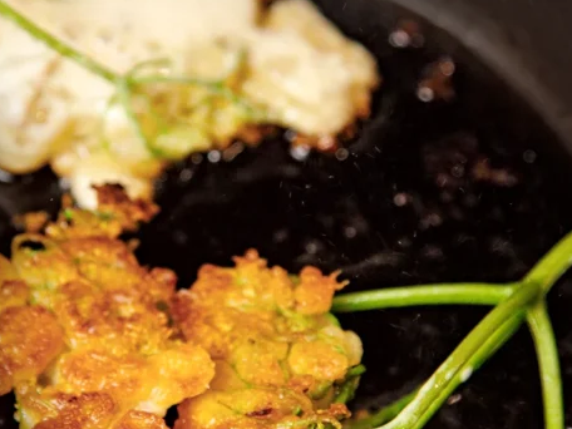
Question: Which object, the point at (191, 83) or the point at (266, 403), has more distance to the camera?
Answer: point at (191, 83)

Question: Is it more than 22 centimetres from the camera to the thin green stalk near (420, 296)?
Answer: Yes.

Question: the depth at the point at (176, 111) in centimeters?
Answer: 37.4

